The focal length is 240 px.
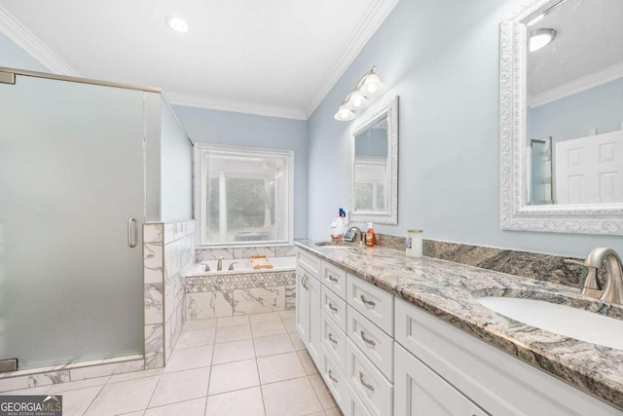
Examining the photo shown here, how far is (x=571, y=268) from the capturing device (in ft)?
2.49

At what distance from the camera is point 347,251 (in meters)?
1.50

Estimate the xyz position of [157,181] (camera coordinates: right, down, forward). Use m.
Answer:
(-1.14, -0.19, 1.78)

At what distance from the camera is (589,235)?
29.3 inches

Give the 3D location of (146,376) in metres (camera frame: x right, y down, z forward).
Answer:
(-1.10, 1.12, 1.61)

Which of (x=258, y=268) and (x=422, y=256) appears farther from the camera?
(x=258, y=268)

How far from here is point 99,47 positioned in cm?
214

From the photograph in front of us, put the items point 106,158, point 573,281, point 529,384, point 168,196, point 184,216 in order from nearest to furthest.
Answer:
point 529,384 → point 573,281 → point 106,158 → point 168,196 → point 184,216

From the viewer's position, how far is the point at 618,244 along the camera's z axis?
0.69 meters

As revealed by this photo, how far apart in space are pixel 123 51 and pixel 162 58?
1.01 feet

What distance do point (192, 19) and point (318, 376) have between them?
273 cm

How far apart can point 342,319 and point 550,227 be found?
894 millimetres

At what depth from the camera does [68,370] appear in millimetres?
1552

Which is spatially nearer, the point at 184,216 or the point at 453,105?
the point at 453,105

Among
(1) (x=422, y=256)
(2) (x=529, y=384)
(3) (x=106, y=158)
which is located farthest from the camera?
(3) (x=106, y=158)

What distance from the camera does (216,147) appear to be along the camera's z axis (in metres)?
3.21

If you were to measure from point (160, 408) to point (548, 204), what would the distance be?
2.07m

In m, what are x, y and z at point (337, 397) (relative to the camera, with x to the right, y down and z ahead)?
(0.13, 0.97, 1.23)

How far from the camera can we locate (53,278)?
159 centimetres

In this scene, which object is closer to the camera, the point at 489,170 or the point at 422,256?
the point at 489,170

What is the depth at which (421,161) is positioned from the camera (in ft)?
4.61

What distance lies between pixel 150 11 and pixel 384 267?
2361 millimetres

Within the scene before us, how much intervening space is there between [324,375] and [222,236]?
2384 mm
